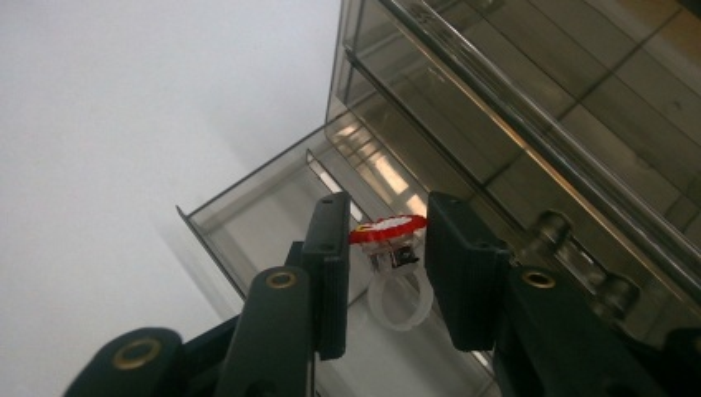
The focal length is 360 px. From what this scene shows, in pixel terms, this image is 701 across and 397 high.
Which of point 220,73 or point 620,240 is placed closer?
point 620,240

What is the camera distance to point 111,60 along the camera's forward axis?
20.6cm

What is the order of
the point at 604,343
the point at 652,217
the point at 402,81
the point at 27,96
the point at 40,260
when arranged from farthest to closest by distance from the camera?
the point at 27,96 → the point at 40,260 → the point at 402,81 → the point at 652,217 → the point at 604,343

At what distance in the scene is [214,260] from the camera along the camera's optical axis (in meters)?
0.173

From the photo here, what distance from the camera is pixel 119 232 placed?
172mm

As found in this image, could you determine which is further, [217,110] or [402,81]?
[217,110]

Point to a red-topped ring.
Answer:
(389,230)

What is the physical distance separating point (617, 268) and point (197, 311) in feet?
0.535

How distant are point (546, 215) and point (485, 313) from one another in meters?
0.053

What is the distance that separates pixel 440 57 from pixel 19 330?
20.0 centimetres

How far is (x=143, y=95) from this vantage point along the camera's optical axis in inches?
7.92

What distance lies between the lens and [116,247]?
17.0cm

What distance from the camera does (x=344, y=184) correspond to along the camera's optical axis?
199 mm

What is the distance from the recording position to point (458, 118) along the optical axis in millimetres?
122

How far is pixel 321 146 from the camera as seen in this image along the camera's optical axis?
20.6cm

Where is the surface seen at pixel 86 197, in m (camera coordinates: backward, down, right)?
(-0.176, 0.000, -0.130)

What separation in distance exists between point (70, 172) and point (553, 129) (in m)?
0.213

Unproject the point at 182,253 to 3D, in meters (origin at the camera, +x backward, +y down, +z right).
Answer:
(-0.173, 0.027, -0.081)
